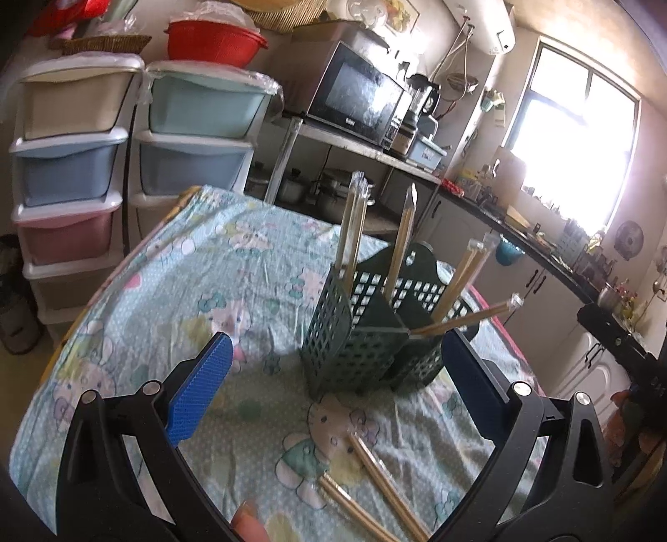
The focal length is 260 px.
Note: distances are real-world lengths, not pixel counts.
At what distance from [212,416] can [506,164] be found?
2.209 meters

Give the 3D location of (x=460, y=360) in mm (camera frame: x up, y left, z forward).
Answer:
(-36, -49, 86)

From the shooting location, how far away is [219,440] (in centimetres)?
16.3

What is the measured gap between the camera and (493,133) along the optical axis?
1.573 m

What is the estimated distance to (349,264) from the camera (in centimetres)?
22.0

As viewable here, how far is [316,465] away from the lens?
0.177 meters

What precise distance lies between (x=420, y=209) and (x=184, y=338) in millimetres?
1586

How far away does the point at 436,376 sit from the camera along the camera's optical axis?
32.9cm

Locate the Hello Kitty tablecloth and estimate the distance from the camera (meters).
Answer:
(217, 267), 0.352 meters

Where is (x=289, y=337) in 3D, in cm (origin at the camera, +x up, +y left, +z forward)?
(-8.6, 5.2, 29.9)

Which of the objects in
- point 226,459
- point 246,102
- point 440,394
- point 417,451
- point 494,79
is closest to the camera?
point 226,459

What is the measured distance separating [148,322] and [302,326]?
0.630ft

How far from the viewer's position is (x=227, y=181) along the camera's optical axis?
641 millimetres

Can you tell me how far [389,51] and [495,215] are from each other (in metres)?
1.280

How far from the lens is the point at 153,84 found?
347mm

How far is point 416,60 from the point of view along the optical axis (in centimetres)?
115.2

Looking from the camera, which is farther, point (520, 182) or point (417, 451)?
point (520, 182)

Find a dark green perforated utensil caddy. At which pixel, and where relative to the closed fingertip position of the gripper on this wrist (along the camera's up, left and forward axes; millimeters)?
(367,334), offset (-21, -29, 74)

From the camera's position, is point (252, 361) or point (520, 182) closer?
point (252, 361)
